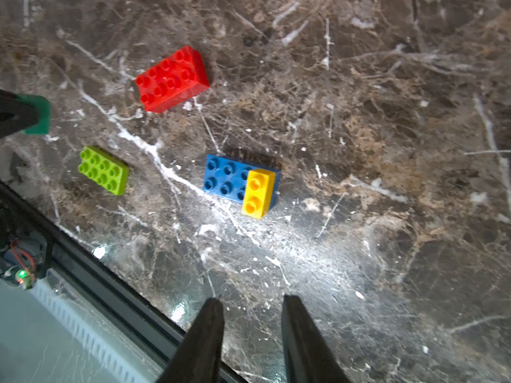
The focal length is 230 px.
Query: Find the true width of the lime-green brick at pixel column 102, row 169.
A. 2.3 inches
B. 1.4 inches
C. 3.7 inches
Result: B. 1.4 inches
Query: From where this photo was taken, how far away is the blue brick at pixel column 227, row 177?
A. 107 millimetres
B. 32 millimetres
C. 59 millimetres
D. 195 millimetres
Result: D. 195 millimetres
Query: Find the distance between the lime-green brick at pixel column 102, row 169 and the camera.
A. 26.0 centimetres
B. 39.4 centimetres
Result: A. 26.0 centimetres
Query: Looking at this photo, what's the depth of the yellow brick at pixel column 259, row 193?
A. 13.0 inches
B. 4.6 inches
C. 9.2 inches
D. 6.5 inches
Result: D. 6.5 inches
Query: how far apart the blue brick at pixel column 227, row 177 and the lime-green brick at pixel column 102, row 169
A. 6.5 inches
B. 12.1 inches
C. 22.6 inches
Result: A. 6.5 inches
